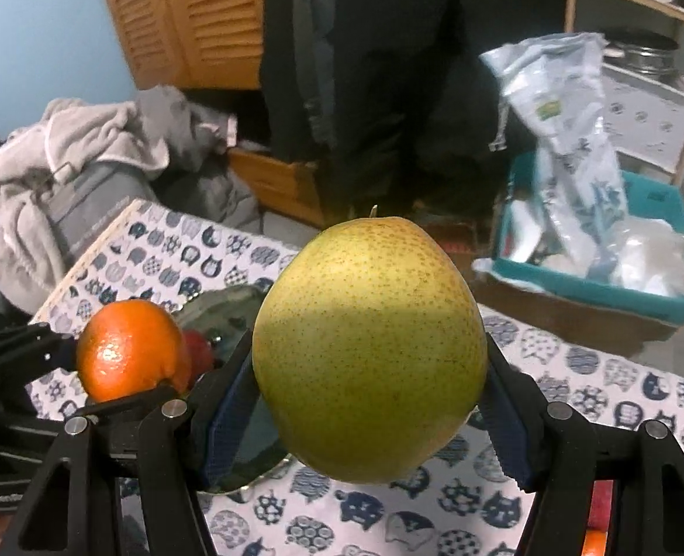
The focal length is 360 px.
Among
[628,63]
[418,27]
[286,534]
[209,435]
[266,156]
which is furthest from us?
[266,156]

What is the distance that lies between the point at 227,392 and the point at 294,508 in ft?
0.84

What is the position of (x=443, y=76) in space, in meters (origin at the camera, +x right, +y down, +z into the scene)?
(0.156, -0.312, 0.484)

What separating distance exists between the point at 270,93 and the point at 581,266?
2.021 feet

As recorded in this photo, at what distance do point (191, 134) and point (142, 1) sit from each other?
465 millimetres

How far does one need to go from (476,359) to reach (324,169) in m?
0.83

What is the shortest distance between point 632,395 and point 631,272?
21.0 cm

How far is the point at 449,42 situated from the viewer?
42.6 cm

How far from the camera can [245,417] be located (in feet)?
0.31

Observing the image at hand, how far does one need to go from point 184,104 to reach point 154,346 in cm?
87.0

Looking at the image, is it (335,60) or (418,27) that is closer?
(418,27)

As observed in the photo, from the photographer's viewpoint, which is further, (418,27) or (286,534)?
(418,27)

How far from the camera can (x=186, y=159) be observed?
0.82 metres

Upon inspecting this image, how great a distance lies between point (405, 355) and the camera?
0.258 ft

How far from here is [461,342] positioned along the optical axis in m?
0.08

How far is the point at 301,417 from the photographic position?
86mm

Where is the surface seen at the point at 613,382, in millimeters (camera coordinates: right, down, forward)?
(282, 118, 291)

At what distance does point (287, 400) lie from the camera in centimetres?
8.7

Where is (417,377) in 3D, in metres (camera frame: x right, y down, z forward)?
(0.017, 0.023, 0.078)

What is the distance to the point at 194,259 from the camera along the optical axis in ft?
1.70

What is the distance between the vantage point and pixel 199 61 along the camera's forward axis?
0.76 m

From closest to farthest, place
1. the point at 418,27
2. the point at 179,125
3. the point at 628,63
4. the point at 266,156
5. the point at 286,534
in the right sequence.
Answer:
the point at 286,534, the point at 418,27, the point at 628,63, the point at 179,125, the point at 266,156

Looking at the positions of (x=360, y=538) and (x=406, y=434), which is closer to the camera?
(x=406, y=434)
